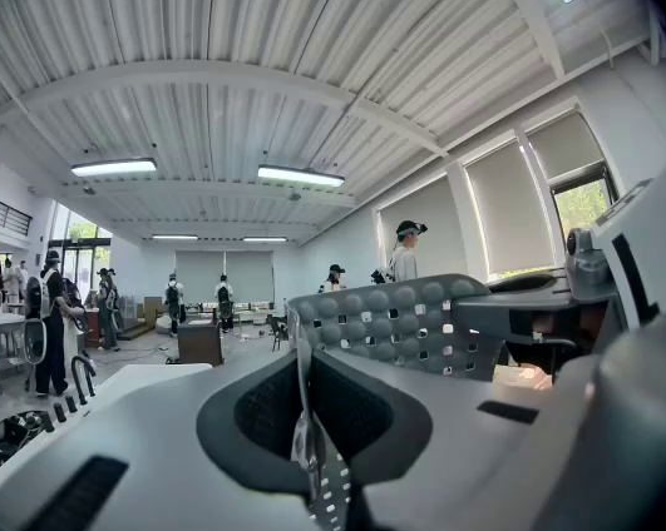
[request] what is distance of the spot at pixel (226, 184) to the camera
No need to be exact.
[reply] 8 feet
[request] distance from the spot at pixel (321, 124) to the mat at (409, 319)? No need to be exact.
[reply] 8 feet
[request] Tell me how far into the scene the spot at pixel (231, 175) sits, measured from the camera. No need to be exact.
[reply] 8 feet
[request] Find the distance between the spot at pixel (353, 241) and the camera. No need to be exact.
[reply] 14 feet
